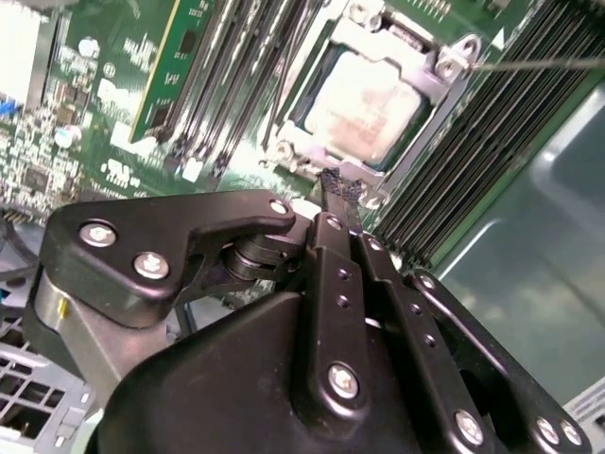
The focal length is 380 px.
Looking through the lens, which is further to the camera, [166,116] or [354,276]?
[166,116]

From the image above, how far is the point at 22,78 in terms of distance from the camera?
6.52 inches

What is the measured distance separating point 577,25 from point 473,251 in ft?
0.37

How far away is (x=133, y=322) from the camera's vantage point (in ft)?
0.23

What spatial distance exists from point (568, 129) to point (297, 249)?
0.514ft

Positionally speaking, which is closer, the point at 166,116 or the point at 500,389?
the point at 500,389

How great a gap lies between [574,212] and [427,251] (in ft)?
0.24

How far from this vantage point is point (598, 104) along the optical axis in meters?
0.17

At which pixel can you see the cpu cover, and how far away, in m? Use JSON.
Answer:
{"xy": [304, 152], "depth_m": 0.183}

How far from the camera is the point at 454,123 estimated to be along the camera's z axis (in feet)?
0.60

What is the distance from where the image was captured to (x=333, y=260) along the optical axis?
0.320 ft

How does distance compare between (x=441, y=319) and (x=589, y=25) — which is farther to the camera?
(x=589, y=25)

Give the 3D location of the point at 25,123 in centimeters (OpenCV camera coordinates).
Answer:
(-13.6, -5.0, 18.4)

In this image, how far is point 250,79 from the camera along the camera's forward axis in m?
0.17

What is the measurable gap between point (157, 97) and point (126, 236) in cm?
10.0

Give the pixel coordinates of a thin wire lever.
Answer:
(539, 64)

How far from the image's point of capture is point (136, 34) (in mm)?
164

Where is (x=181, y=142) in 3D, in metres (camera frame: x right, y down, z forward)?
(-0.057, -0.040, 0.180)

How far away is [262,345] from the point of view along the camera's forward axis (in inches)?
2.80
